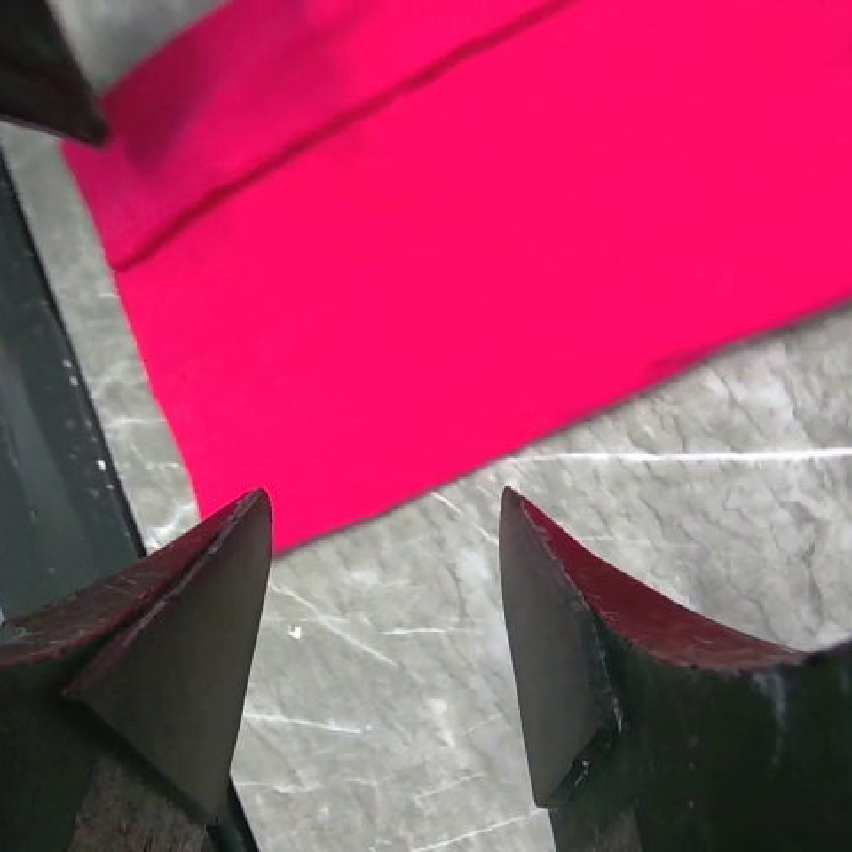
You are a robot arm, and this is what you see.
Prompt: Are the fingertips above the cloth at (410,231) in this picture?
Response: no

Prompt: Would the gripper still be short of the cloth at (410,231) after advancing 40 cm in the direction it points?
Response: no

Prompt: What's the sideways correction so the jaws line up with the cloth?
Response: 0.6 cm right

